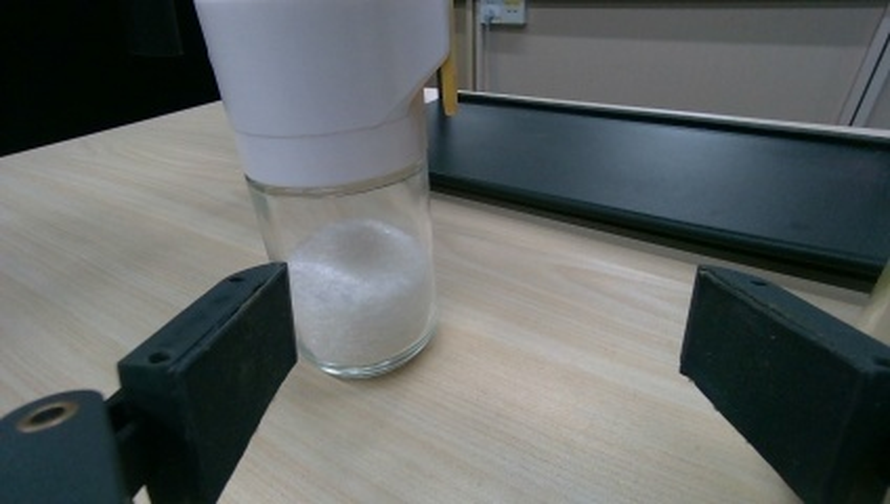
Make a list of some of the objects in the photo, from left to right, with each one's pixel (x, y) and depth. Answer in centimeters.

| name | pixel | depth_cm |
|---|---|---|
| glass salt shaker | [322, 101] | 11.6 |
| black tray | [813, 204] | 25.9 |

